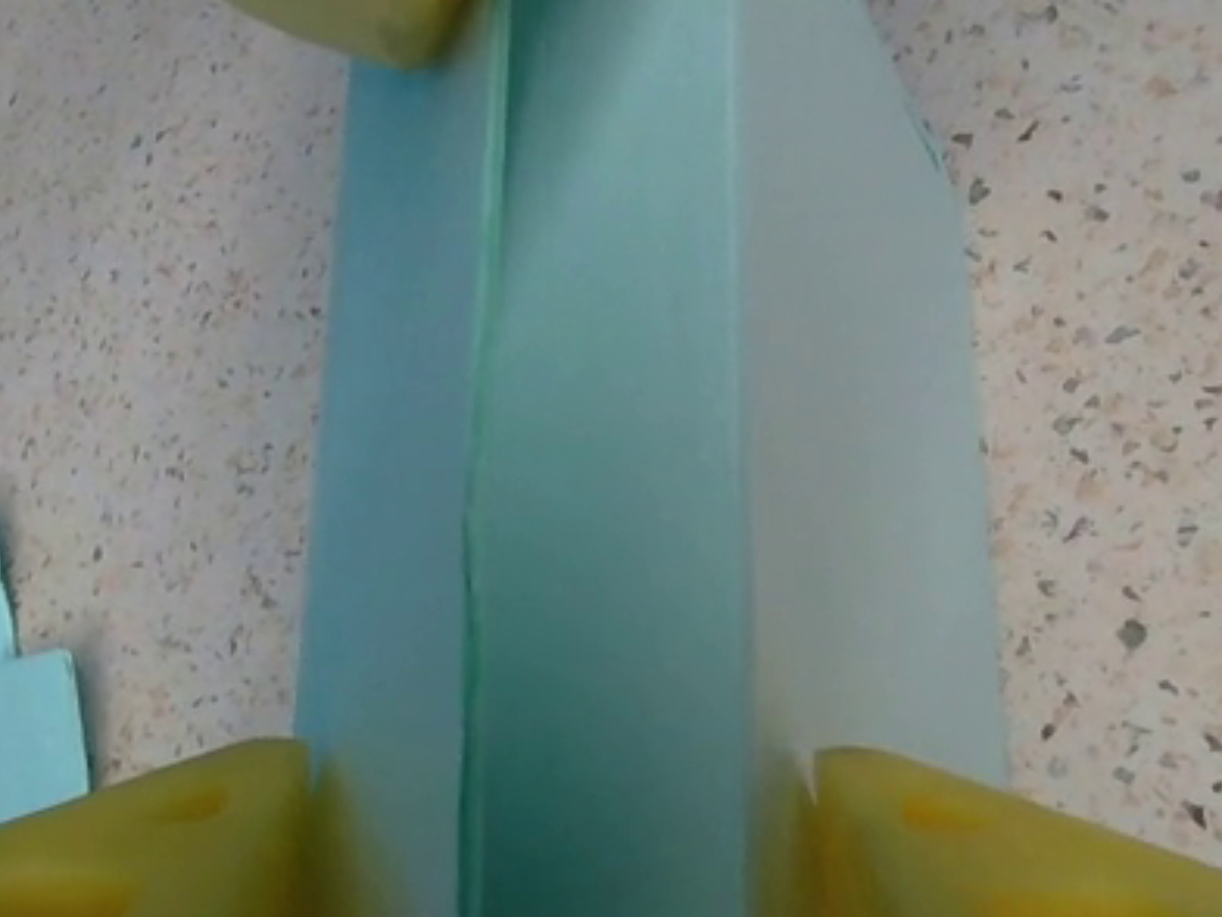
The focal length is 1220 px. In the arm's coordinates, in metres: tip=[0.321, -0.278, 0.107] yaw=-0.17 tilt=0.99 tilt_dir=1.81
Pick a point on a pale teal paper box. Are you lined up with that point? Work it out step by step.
Pale teal paper box: pixel (653, 538)
Spot straight below the gripper: (561, 812)
Offset right in the picture: about 0.014 m
Offset up in the picture: about 0.017 m
Picture right, in the arm's axes = (cos(yaw), sin(yaw)) = (cos(-0.17), sin(-0.17)) = (0.986, -0.169)
Picture up, in the arm's axes = (-sin(yaw), cos(yaw)) = (0.169, 0.986)
Move = offset right * picture right + offset up * picture up = 0.014 * (0.986, -0.169) + 0.017 * (0.169, 0.986) = (0.017, 0.014) m
Target = tip + move = (0.321, -0.278) + (0.017, 0.014) = (0.338, -0.264) m
Distance to move = sqrt(0.017^2 + 0.014^2) = 0.022 m
Lined up (within 0.02 m)? 0.022 >= 0.02, so no
